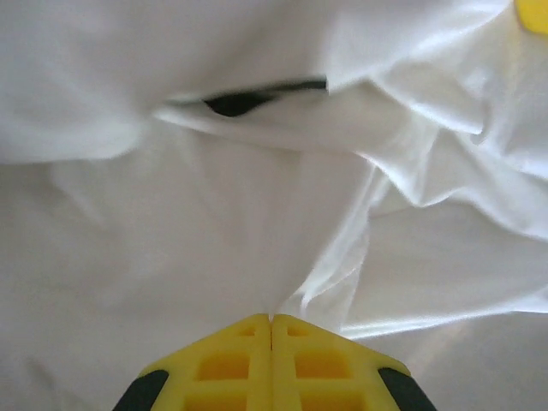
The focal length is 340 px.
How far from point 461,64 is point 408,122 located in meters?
0.028

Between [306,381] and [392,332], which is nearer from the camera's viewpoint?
[306,381]

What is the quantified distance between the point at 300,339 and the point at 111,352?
0.371ft

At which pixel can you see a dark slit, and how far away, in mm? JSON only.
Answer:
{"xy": [248, 99], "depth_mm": 136}

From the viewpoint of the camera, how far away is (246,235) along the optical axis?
14.9 centimetres

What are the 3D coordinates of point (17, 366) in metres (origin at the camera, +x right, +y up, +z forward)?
(-0.111, -0.070, 0.147)

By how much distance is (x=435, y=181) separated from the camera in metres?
0.150

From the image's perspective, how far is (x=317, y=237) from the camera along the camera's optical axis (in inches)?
5.24

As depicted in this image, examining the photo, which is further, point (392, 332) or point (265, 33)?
point (392, 332)

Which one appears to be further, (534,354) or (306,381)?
(534,354)

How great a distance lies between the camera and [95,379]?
5.78 inches

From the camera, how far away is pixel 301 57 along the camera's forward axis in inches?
4.61

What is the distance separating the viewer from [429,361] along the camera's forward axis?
0.154 metres

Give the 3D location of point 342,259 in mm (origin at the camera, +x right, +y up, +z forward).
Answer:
(31, -22, 142)

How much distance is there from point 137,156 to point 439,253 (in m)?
0.148

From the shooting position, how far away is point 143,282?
0.151 m

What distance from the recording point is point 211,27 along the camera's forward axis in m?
0.121

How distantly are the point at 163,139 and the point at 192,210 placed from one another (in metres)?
0.034
